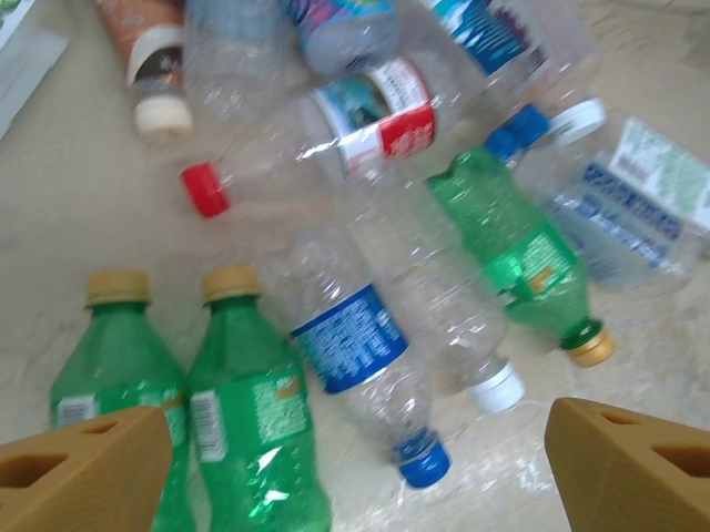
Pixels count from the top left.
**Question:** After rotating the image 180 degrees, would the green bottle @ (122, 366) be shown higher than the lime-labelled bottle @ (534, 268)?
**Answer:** yes

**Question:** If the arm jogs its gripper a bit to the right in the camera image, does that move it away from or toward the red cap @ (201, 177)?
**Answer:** away from

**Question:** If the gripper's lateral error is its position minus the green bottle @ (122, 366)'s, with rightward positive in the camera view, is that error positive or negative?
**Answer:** positive

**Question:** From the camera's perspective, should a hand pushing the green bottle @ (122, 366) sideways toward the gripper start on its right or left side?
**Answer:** left

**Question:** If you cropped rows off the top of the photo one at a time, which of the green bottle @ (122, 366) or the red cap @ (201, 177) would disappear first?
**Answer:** the red cap

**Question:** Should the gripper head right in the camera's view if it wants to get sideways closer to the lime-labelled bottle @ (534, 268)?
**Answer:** yes

